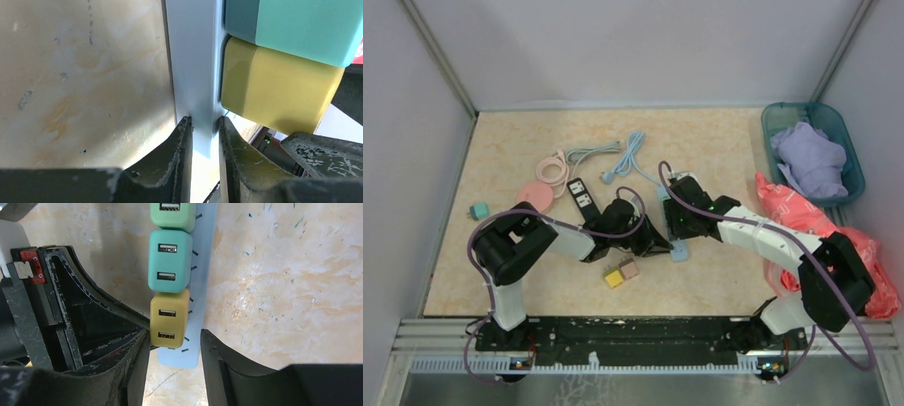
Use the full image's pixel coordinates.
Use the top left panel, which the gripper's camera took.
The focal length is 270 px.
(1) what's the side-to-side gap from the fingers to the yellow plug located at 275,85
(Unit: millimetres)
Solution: 28 millimetres right, more or less.
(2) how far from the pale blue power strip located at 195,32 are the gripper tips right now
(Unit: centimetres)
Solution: My estimate: 5.8 centimetres.
